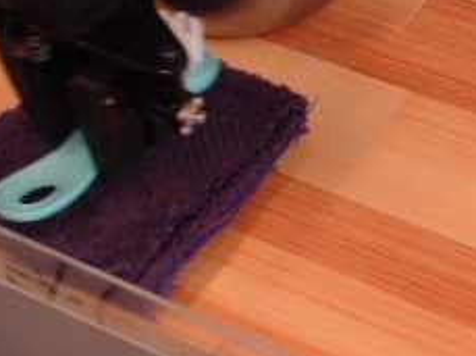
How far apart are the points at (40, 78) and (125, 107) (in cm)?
4.3
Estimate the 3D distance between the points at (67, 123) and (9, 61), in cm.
3.7
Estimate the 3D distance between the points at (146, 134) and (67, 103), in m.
0.034
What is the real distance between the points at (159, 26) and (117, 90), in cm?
2.6
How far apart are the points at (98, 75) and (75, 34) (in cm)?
1.6
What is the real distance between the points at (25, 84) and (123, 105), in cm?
4.4
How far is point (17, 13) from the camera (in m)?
0.408
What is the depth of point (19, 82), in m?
0.433
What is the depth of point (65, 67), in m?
0.427
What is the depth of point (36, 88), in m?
0.436
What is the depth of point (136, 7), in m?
0.406
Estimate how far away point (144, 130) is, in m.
0.440
